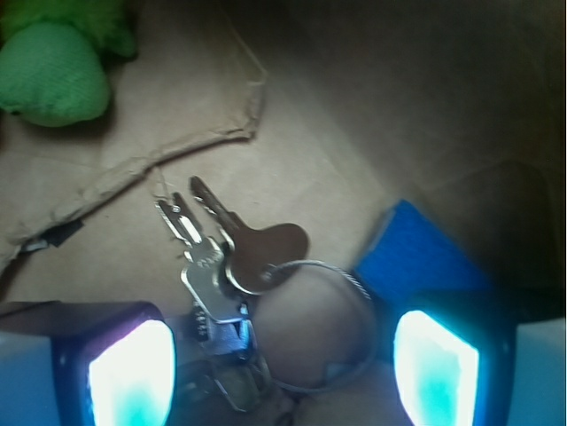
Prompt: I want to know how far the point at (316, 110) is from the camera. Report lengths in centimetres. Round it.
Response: Maybe 11 centimetres.

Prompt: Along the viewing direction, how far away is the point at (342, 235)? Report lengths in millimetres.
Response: 110 millimetres, roughly.

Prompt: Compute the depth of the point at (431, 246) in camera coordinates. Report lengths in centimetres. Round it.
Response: It's about 10 centimetres away.

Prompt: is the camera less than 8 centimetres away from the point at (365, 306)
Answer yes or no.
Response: no

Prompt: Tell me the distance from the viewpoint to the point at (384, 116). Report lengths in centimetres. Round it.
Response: Maybe 10 centimetres.

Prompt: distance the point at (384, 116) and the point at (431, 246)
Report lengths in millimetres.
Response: Looks like 48 millimetres.

